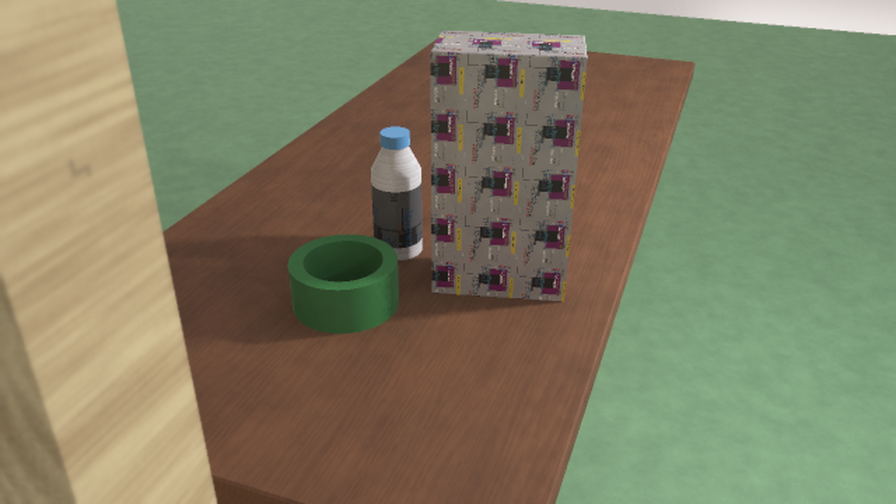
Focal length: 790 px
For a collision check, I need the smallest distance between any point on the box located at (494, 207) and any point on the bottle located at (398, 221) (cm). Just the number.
2.4
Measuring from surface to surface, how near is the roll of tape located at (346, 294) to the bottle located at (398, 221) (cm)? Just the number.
3.8
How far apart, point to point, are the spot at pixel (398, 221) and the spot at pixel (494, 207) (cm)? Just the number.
13.0
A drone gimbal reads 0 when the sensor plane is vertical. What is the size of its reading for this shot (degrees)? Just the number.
30
